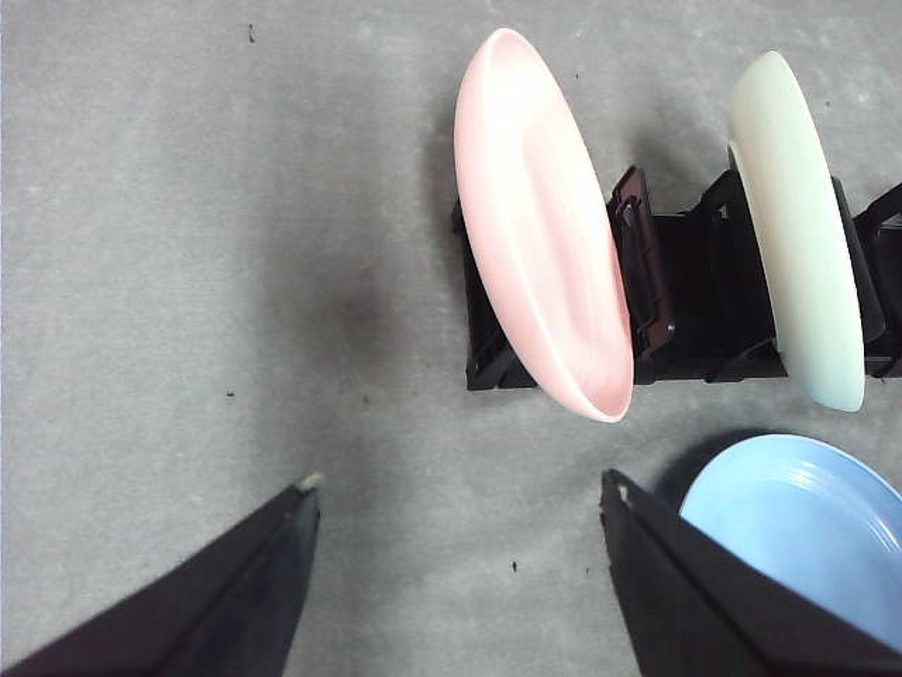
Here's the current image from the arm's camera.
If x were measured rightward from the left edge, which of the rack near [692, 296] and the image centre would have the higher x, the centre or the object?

The object.

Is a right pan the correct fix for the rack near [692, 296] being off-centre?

Yes.

